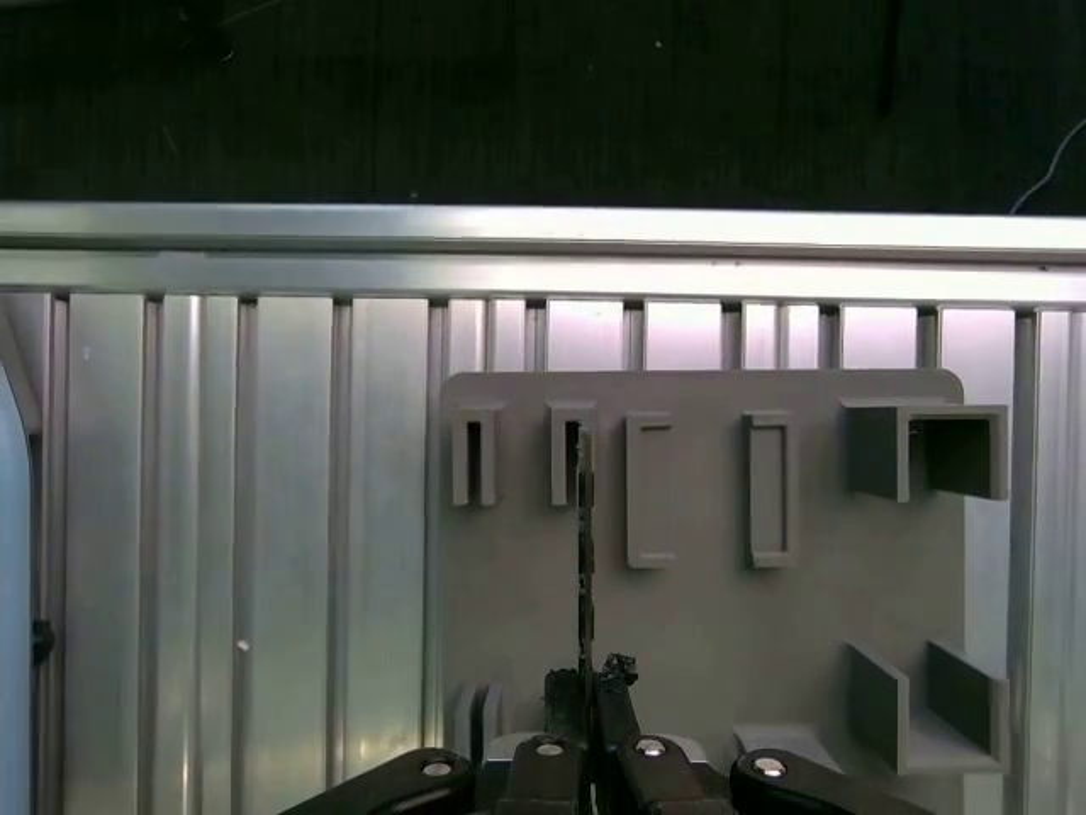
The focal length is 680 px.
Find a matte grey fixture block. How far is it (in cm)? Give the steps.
Location: (740, 652)
Edge pixels: (438, 592), (962, 592)
Span in pixels = 962 - 438 = 524 px
Actual span: about 20.8 cm
Depth = focal length * actual span / span in pixels = 680 * 20.8 / 524 = 27.0 cm
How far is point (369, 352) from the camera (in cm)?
27.4
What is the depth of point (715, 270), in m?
0.27
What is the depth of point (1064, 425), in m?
0.27
